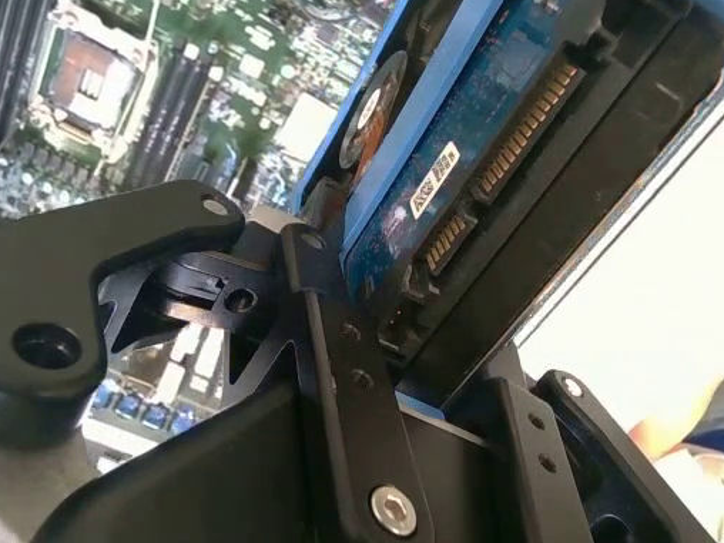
What's the depth to point <119, 270>?

Around 8.1 cm.

Give me the range from the camera to point <324, 525>.

Around 6.3 cm.

Point <496, 324> and point <101, 268>: which is further from the camera?

Point <496, 324>.

Estimate the real-world distance between point <119, 270> and point <324, 525>.

Around 4.6 cm.

Between point <27, 163> and point <101, 268>, what's the distance?

Around 43.1 cm.

